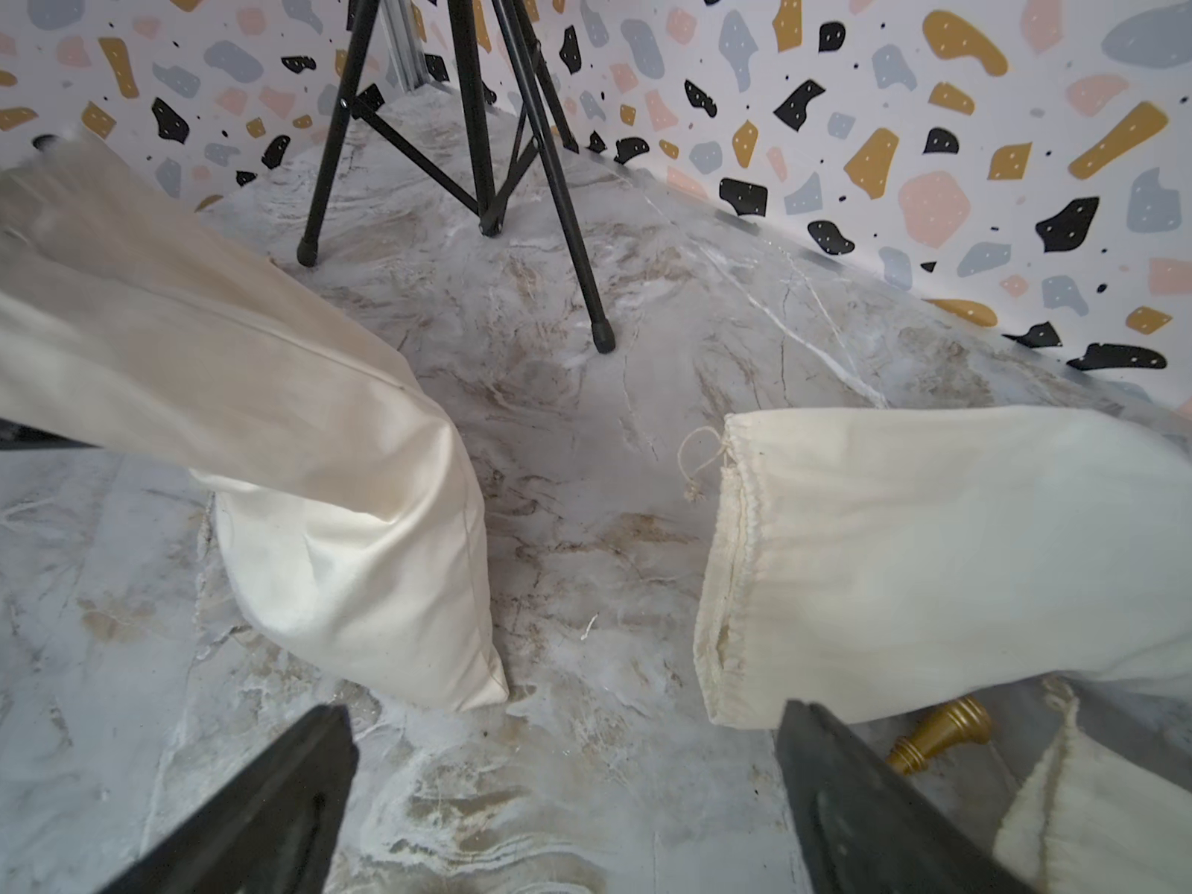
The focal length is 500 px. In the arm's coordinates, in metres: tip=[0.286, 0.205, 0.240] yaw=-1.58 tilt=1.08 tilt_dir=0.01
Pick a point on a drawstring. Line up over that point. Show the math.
Drawstring: pixel (693, 486)
Going straight down, the gripper lands at: (587, 793)
Offset right in the image: about 0.080 m
Offset up in the image: about 0.177 m
Image right, in the arm's axes = (cos(yaw), sin(yaw)) = (cos(-1.58), sin(-1.58)) = (-0.009, -1.000)
Image up, in the arm's axes = (-sin(yaw), cos(yaw)) = (1.000, -0.009)
Move = offset right * image right + offset up * image up = 0.080 * (-0.009, -1.000) + 0.177 * (1.000, -0.009) = (0.176, -0.082) m
New position = tip + move = (0.286, 0.205) + (0.176, -0.082) = (0.462, 0.123) m
Distance to move = sqrt(0.176^2 + (-0.082)^2) = 0.194 m
Lined up already (within 0.02 m)? 0.194 >= 0.02, so no
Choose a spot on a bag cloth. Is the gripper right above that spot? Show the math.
Bag cloth: pixel (941, 553)
Going straight down, the gripper lands at: (587, 793)
Offset right in the image: about 0.193 m
Offset up in the image: about 0.100 m
Image right, in the arm's axes = (cos(yaw), sin(yaw)) = (cos(-1.58), sin(-1.58)) = (-0.009, -1.000)
Image up, in the arm's axes = (-sin(yaw), cos(yaw)) = (1.000, -0.009)
Move = offset right * image right + offset up * image up = 0.193 * (-0.009, -1.000) + 0.100 * (1.000, -0.009) = (0.098, -0.194) m
New position = tip + move = (0.286, 0.205) + (0.098, -0.194) = (0.384, 0.011) m
Distance to move = sqrt(0.098^2 + (-0.194)^2) = 0.217 m
Lined up (within 0.02 m)? 0.217 >= 0.02, so no
